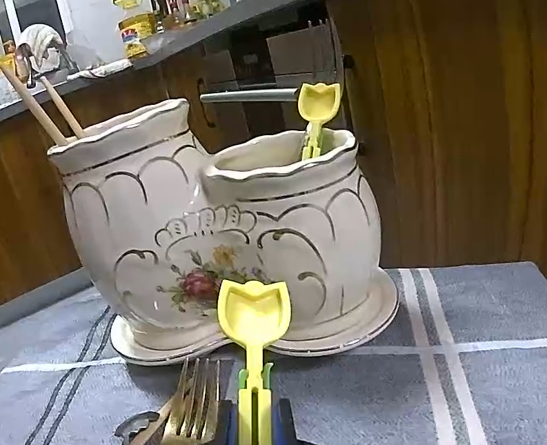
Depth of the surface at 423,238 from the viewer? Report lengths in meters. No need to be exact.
It's 0.57 m away.

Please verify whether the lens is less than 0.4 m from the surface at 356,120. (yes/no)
no

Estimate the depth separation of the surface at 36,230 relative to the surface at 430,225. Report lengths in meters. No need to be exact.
Close to 0.87 m.

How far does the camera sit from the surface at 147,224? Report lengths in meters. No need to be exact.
Roughly 0.20 m from the viewpoint.

